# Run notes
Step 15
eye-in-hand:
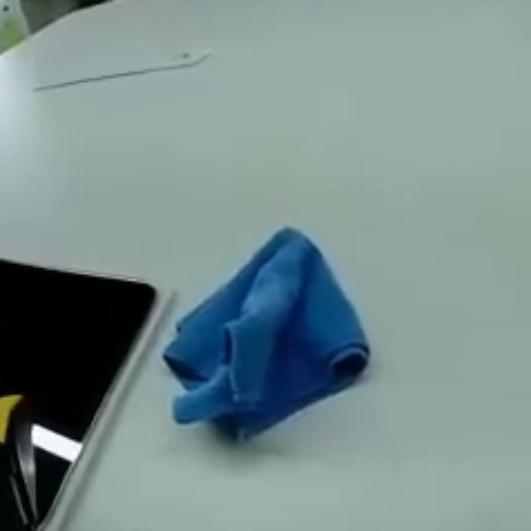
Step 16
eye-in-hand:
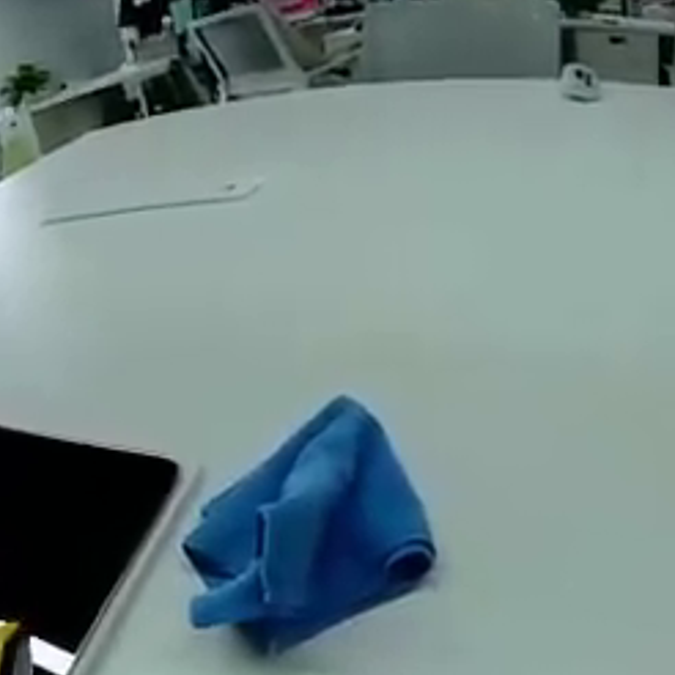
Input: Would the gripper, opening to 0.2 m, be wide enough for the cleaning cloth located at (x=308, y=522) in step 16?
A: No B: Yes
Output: B
